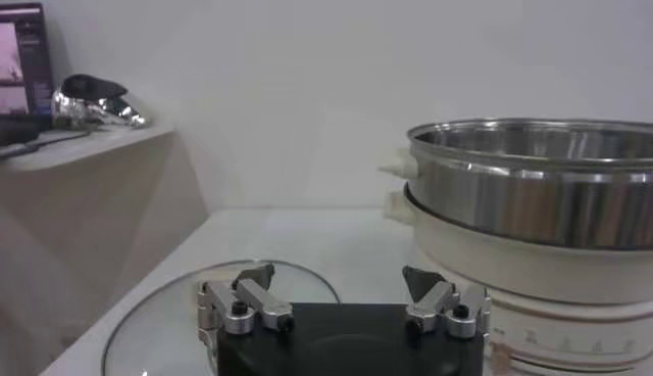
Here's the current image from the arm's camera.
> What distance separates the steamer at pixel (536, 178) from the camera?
27.1 cm
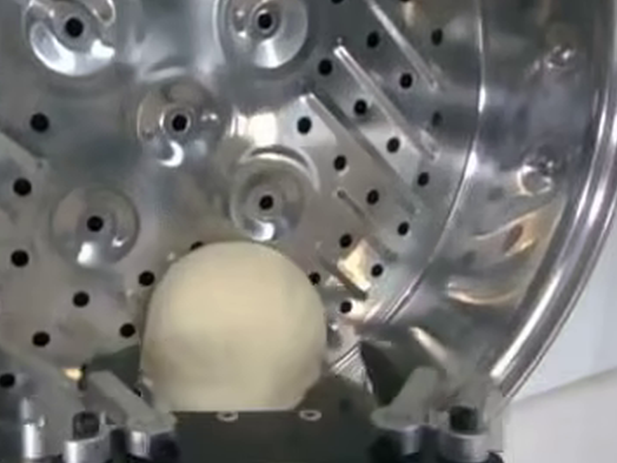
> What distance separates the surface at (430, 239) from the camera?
27.5 cm
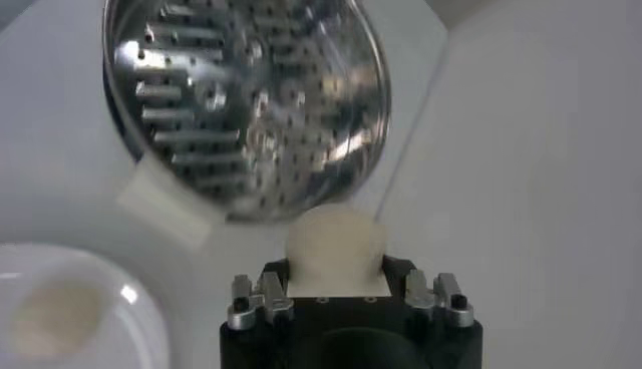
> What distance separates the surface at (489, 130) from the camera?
56.8 cm
